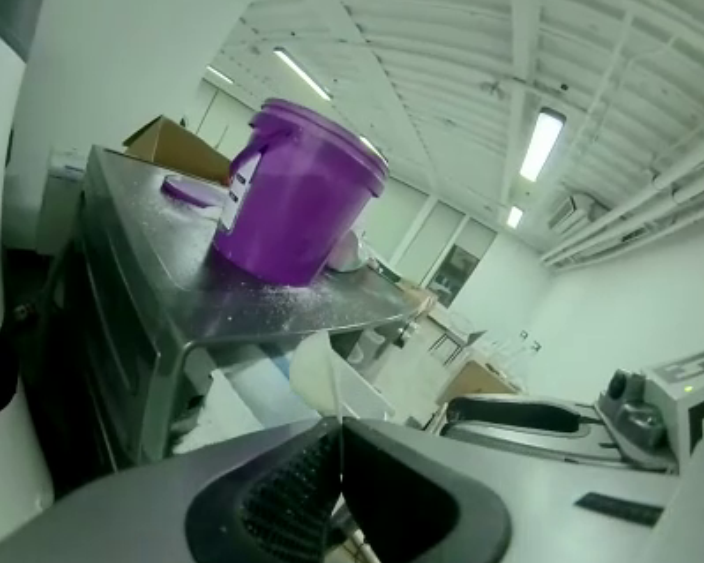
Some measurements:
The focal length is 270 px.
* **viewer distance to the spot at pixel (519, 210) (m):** 3.50
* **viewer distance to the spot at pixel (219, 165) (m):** 1.03
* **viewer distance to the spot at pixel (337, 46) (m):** 2.51
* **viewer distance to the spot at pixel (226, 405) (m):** 0.17
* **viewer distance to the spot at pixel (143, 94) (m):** 0.91
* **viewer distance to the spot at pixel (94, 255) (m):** 0.22
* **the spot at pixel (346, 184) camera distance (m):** 0.24
